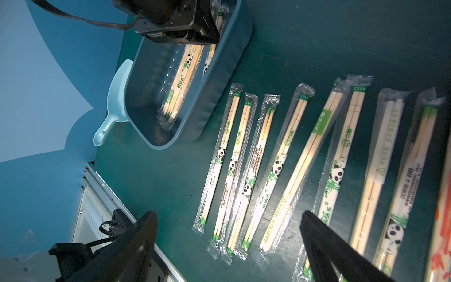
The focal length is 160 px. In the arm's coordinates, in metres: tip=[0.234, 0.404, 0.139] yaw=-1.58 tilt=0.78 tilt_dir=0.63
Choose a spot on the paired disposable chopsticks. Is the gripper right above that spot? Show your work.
Paired disposable chopsticks: pixel (277, 168)
Spot straight below the gripper: (276, 190)
Error right in the image ~ 0.003 m
Error up in the image ~ 0.027 m
Image right, in the arm's axes = (cos(yaw), sin(yaw)) = (cos(-1.58), sin(-1.58)) = (-0.009, -1.000)
Image up, in the arm's axes = (-sin(yaw), cos(yaw)) = (1.000, -0.009)
Move = error right * image right + error up * image up = 0.003 * (-0.009, -1.000) + 0.027 * (1.000, -0.009) = (0.027, -0.003) m
Target = tip + move = (0.234, 0.404) + (0.027, -0.003) = (0.261, 0.401) m
Length of the move = sqrt(0.027**2 + (-0.003)**2) = 0.027 m
Lined up (within 0.02 m)? 0.027 >= 0.02, so no
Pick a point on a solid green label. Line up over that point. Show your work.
Solid green label: pixel (323, 122)
Spot straight below the gripper: (276, 190)
Error right in the image ~ 0.057 m
Error up in the image ~ 0.077 m
Image right, in the arm's axes = (cos(yaw), sin(yaw)) = (cos(-1.58), sin(-1.58)) = (-0.009, -1.000)
Image up, in the arm's axes = (-sin(yaw), cos(yaw)) = (1.000, -0.009)
Move = error right * image right + error up * image up = 0.057 * (-0.009, -1.000) + 0.077 * (1.000, -0.009) = (0.076, -0.058) m
Target = tip + move = (0.234, 0.404) + (0.076, -0.058) = (0.310, 0.346) m
Length of the move = sqrt(0.076**2 + (-0.058)**2) = 0.096 m
Lined up to begin with (within 0.02 m)? 0.096 >= 0.02, so no
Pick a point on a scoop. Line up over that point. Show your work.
Scoop: pixel (117, 97)
Spot straight below the gripper: (276, 190)
Error right in the image ~ -0.382 m
Error up in the image ~ 0.180 m
Image right, in the arm's axes = (cos(yaw), sin(yaw)) = (cos(-1.58), sin(-1.58)) = (-0.009, -1.000)
Image up, in the arm's axes = (-sin(yaw), cos(yaw)) = (1.000, -0.009)
Move = error right * image right + error up * image up = -0.382 * (-0.009, -1.000) + 0.180 * (1.000, -0.009) = (0.183, 0.380) m
Target = tip + move = (0.234, 0.404) + (0.183, 0.380) = (0.417, 0.784) m
Length of the move = sqrt(0.183**2 + 0.380**2) = 0.422 m
Lined up to begin with (within 0.02 m)? 0.422 >= 0.02, so no
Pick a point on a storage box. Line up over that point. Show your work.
Storage box: pixel (216, 96)
Spot straight below the gripper: (276, 190)
Error right in the image ~ -0.077 m
Error up in the image ~ 0.125 m
Image right, in the arm's axes = (cos(yaw), sin(yaw)) = (cos(-1.58), sin(-1.58)) = (-0.009, -1.000)
Image up, in the arm's axes = (-sin(yaw), cos(yaw)) = (1.000, -0.009)
Move = error right * image right + error up * image up = -0.077 * (-0.009, -1.000) + 0.125 * (1.000, -0.009) = (0.126, 0.076) m
Target = tip + move = (0.234, 0.404) + (0.126, 0.076) = (0.360, 0.480) m
Length of the move = sqrt(0.126**2 + 0.076**2) = 0.147 m
Lined up to begin with (within 0.02 m)? 0.147 >= 0.02, so no
